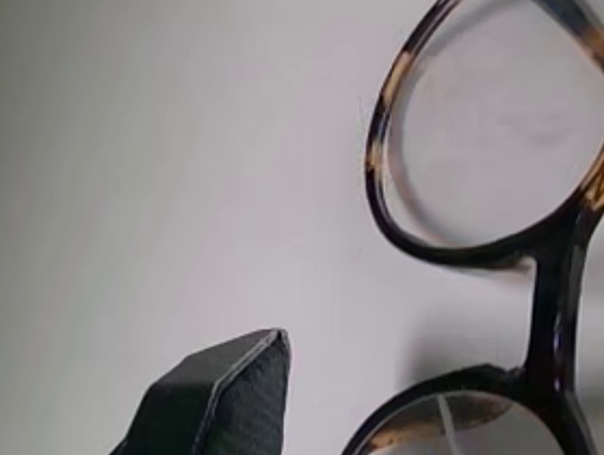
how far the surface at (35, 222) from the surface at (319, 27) Somewhere around 5.9 cm.
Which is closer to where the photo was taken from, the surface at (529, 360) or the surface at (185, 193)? The surface at (529, 360) is closer to the camera.
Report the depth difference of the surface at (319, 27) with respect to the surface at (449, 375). The surface at (319, 27) is 3.5 cm farther back.
